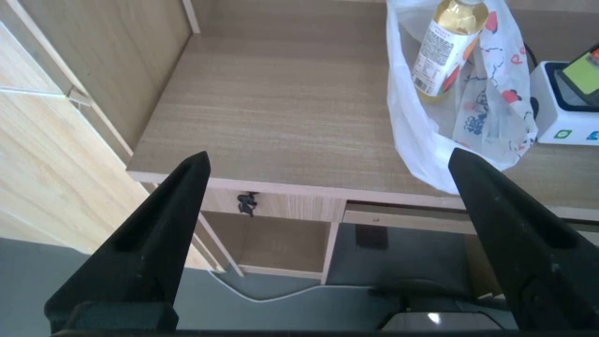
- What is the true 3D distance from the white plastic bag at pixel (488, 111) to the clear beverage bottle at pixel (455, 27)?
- About 14.0 centimeters apart.
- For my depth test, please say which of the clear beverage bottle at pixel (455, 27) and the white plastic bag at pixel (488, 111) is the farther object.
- That would be the white plastic bag.
